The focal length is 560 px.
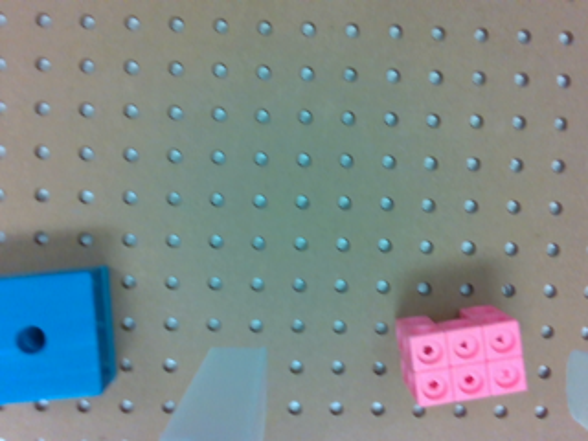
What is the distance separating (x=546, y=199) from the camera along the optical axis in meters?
0.34

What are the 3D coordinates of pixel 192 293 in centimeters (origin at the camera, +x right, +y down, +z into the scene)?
(-6.2, 4.4, 33.8)

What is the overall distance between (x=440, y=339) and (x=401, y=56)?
163 millimetres

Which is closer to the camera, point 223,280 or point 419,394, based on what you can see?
point 419,394

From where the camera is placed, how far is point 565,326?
1.137ft

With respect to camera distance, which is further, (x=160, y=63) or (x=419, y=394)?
(x=160, y=63)

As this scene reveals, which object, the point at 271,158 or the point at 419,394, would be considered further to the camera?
the point at 271,158

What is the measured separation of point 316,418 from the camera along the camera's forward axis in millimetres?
346

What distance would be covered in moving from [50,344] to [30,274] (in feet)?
0.16

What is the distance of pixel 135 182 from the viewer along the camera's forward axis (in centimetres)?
33.3

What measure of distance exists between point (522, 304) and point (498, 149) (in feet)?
0.31

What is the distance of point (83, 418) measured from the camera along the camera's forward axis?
0.34 metres

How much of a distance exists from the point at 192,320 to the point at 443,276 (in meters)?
0.15

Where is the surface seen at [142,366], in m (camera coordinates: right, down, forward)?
(-0.092, 0.089, 0.341)

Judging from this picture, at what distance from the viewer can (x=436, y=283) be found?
341 mm

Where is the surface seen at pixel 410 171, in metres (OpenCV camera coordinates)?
(0.069, -0.028, 0.336)

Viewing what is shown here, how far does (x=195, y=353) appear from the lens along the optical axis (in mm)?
341

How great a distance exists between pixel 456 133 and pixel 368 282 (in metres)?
0.10

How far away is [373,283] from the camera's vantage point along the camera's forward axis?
1.117 feet

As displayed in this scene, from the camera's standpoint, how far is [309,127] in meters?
0.33

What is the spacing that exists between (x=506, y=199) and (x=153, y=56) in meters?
0.22
